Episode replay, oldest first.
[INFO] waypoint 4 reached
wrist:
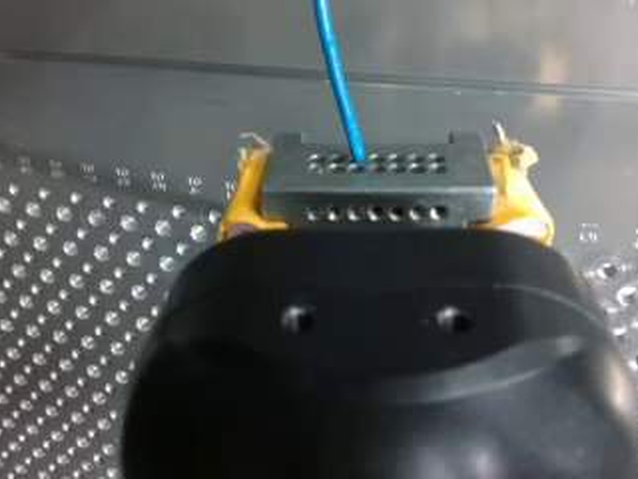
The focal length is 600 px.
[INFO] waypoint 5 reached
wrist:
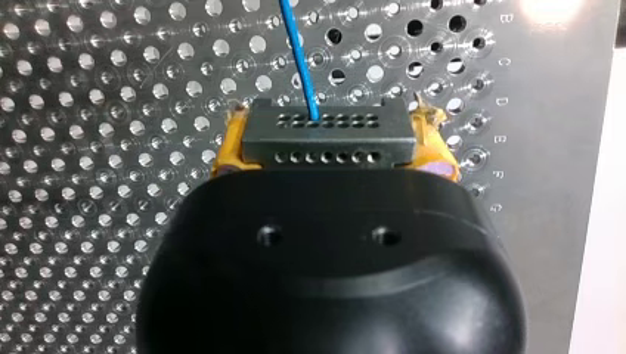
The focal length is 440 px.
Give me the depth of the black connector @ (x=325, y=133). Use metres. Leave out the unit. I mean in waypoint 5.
0.123

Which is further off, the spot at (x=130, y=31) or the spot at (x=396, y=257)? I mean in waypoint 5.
spot at (x=130, y=31)

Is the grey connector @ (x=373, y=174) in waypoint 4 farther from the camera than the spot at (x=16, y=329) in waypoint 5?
No

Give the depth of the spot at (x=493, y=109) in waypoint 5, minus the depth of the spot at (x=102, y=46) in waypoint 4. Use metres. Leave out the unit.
-0.052

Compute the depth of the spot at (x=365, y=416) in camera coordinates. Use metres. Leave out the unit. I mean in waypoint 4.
0.066

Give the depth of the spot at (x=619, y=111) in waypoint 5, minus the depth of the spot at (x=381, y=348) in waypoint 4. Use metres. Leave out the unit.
0.184

